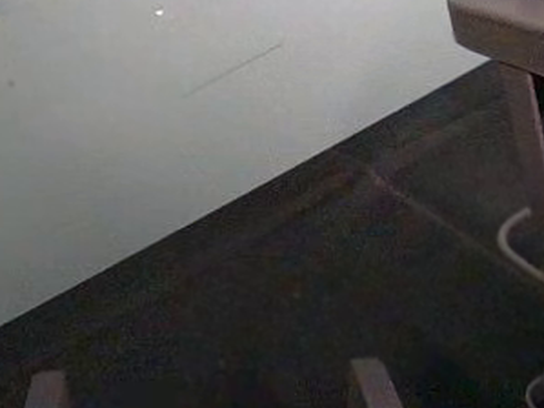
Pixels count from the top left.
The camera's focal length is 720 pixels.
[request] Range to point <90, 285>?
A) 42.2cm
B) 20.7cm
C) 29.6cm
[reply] A)
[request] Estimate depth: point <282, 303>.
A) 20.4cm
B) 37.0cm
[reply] B)
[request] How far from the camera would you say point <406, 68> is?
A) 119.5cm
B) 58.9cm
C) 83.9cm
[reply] C)
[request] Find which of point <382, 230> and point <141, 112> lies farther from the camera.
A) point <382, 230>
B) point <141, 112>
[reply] B)
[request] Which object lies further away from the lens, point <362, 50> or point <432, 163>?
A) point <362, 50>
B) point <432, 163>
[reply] A)
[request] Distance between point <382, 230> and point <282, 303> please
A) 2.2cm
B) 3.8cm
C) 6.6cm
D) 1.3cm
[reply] C)
